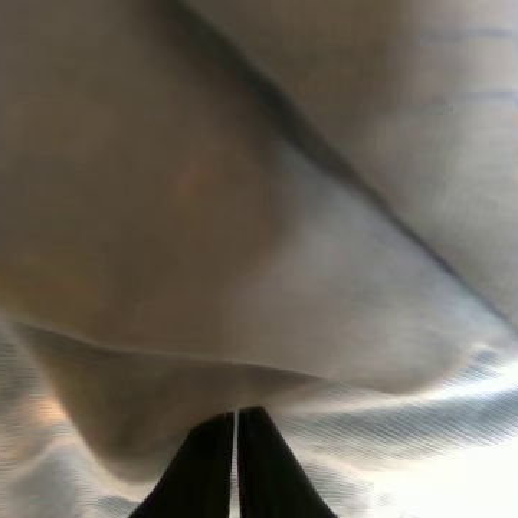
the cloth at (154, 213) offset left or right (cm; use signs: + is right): -1.3
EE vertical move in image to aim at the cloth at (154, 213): up
